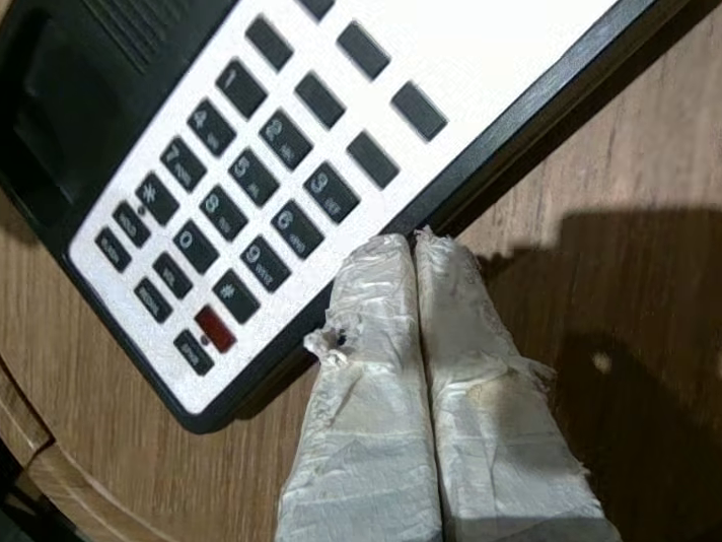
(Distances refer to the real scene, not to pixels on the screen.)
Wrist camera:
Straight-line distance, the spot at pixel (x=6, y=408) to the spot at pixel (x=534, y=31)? 9.4 in
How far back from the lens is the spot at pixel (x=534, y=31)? 5.9 in
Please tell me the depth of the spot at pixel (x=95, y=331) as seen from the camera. 9.7 in
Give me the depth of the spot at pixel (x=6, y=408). 10.2 in
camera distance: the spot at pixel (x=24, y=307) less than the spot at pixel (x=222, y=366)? no
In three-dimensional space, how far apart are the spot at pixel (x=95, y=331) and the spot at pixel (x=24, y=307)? 1.5 in
